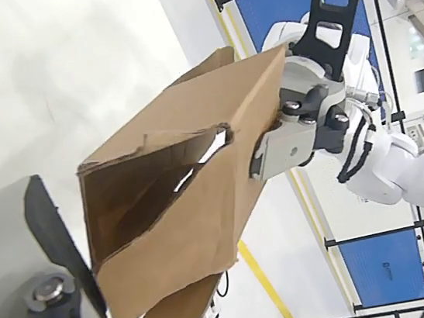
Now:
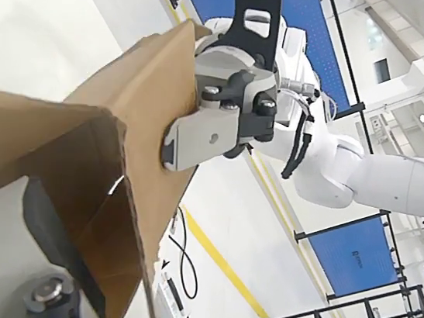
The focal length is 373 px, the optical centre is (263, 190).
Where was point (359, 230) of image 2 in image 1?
[391, 241]
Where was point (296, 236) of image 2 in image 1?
[326, 243]
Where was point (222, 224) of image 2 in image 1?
[255, 226]
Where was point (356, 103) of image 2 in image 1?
[397, 112]
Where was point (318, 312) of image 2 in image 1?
out of view
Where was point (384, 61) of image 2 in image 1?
out of view
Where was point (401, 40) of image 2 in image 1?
out of view
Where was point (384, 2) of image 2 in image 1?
out of view
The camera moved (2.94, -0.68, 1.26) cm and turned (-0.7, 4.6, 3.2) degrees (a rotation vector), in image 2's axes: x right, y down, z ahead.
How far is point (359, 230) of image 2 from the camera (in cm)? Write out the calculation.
Same point in image 1: (391, 241)
Lens distortion: small
Without the rotation = (391, 241) rotated by (0.7, -4.6, -3.2) degrees = (361, 229)
Shift in x = 361 - 359 = 2 px, too small to triangulate
Estimated depth: about 431.9 cm
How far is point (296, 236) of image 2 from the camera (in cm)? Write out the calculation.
Same point in image 1: (326, 243)
Lens distortion: small
Without the rotation = (326, 243) rotated by (0.7, -4.6, -3.2) degrees = (298, 235)
Shift in x = 298 - 296 = 2 px, too small to triangulate
Estimated depth: about 420.6 cm
